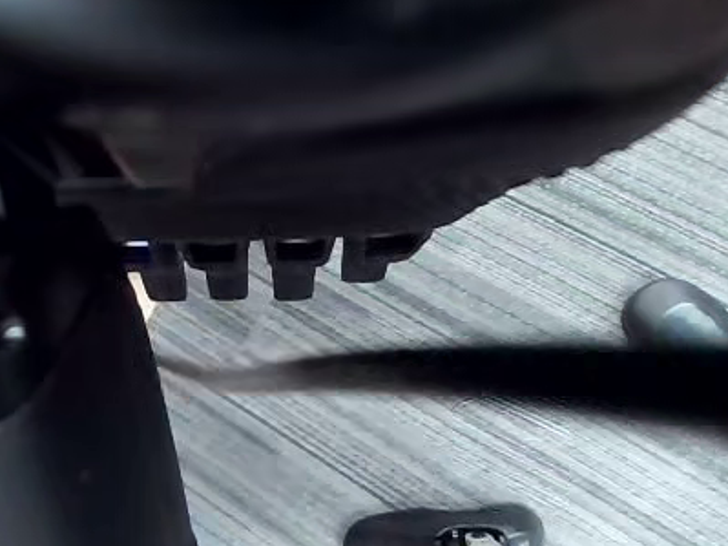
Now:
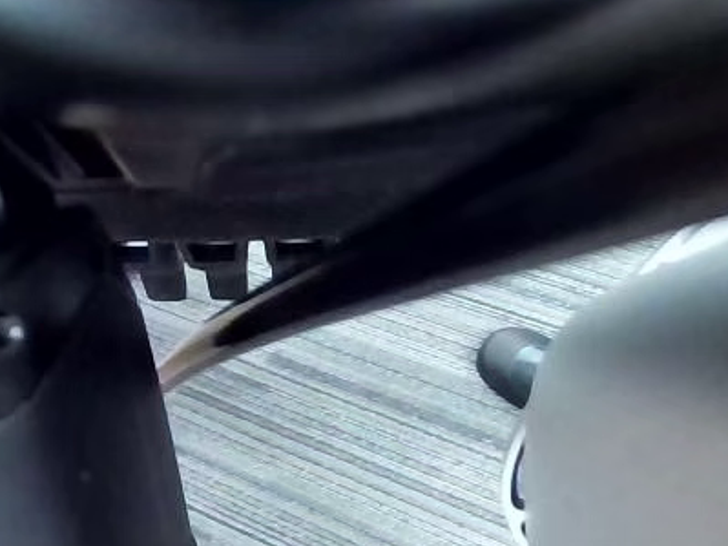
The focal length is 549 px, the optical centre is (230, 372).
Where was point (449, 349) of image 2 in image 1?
[579, 301]
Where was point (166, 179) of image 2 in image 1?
on the gripper
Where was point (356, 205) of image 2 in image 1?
on the gripper
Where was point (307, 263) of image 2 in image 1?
on the gripper
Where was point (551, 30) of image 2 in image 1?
on the gripper
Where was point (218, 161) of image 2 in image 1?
on the gripper
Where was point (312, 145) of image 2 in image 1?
on the gripper
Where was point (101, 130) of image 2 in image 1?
on the gripper
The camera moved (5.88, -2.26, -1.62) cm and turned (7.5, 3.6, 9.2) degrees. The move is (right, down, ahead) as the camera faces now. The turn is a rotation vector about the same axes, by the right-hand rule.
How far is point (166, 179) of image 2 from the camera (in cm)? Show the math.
Match in image 1: it moves with the camera, so can't triangulate
Depth by eye ≈ 6.1 cm
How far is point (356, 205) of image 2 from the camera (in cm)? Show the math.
Match in image 1: it moves with the camera, so can't triangulate
Depth by eye ≈ 6.6 cm
